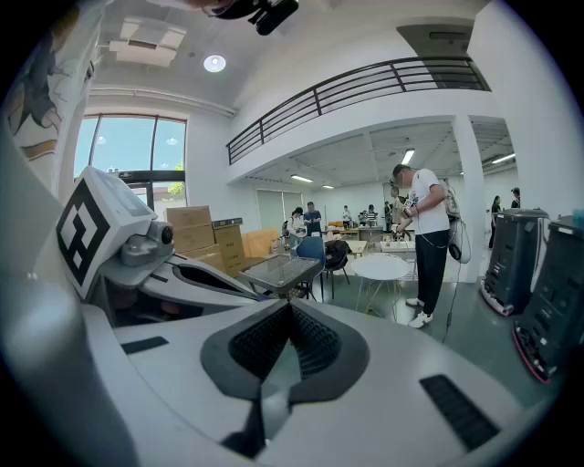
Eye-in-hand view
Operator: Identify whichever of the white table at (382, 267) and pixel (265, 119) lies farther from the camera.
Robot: Pixel (265, 119)
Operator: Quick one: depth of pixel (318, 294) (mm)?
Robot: 1784 mm
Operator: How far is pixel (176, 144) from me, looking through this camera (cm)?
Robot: 230.9 cm
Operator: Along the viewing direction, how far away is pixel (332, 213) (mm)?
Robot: 5028 mm
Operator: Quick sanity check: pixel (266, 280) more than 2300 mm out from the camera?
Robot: No
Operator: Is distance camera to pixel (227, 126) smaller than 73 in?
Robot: No
